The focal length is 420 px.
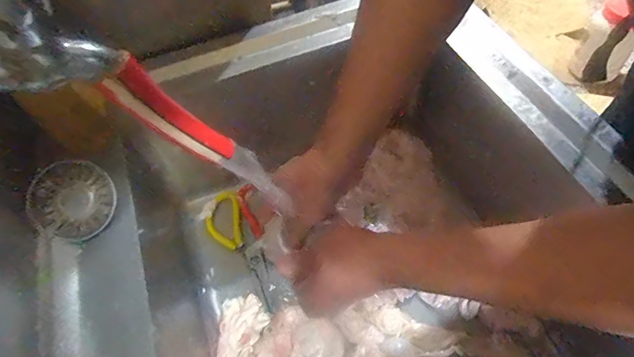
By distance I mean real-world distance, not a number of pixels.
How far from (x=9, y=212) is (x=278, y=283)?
0.323 m

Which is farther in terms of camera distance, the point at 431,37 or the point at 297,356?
the point at 297,356

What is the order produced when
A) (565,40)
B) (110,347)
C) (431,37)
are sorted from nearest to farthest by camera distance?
(110,347)
(431,37)
(565,40)

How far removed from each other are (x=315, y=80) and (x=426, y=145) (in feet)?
0.677

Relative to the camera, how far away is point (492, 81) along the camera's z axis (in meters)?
0.489

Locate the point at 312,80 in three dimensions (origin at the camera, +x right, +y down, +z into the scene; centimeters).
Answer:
(-0.6, -13.3, 57.1)

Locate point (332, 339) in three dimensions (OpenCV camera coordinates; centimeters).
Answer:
(1.9, 19.9, 51.8)

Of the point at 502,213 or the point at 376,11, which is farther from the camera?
the point at 502,213

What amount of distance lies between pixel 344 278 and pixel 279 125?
29.4cm

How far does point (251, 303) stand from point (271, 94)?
0.284m

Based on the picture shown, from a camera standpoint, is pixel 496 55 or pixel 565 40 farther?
pixel 565 40

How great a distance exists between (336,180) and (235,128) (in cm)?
22.6

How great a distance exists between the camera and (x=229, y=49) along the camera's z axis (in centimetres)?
53.9

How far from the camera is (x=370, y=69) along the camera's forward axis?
0.386 metres

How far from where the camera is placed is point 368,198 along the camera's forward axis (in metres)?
0.635

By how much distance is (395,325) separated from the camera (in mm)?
533

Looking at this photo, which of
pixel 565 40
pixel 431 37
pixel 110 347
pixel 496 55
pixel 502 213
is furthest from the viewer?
pixel 565 40

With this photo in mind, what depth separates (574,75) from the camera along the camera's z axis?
1480mm

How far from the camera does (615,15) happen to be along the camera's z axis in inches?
50.61

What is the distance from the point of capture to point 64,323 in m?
0.358

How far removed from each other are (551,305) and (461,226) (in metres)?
0.095

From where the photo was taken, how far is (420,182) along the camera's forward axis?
63.3 cm

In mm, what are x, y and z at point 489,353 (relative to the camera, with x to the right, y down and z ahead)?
(207, 209, 502)
